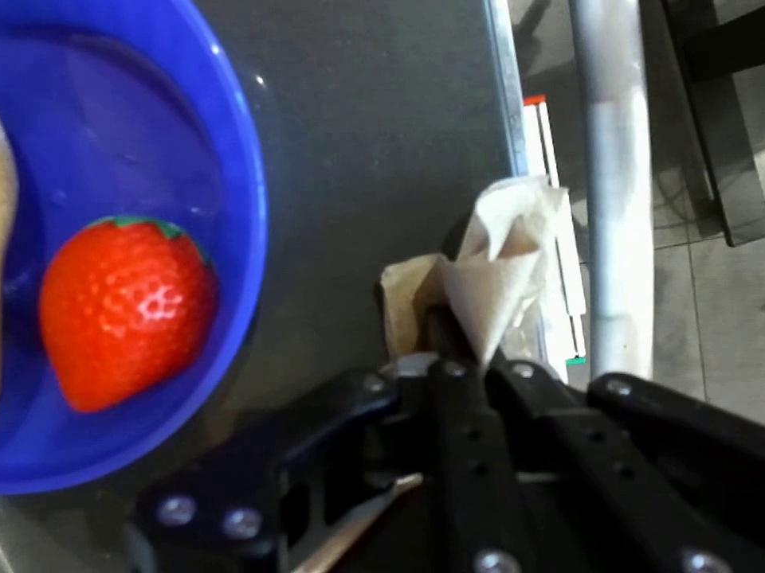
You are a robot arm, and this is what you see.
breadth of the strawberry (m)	0.042
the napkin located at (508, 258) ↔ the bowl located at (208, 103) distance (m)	0.085
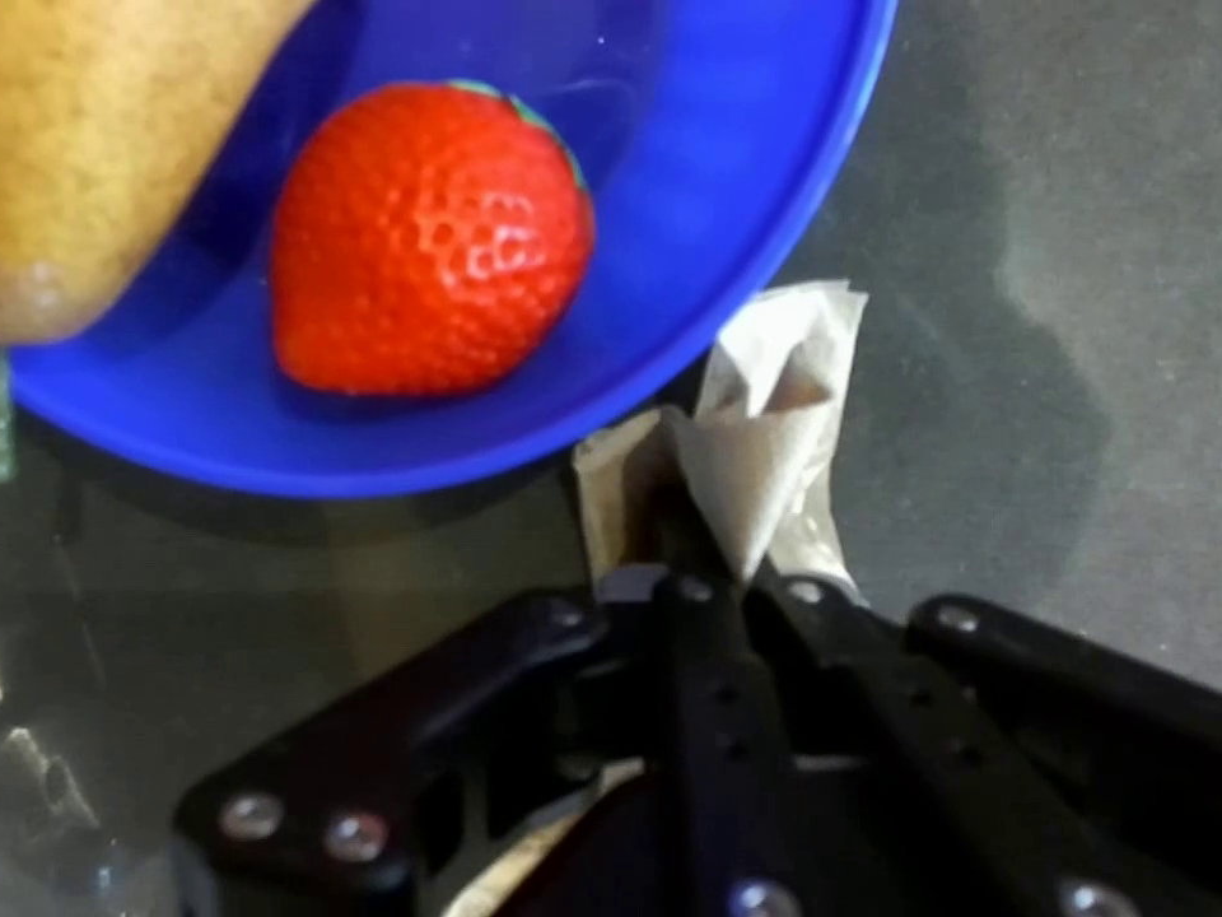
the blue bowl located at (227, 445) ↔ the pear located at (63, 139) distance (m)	0.044
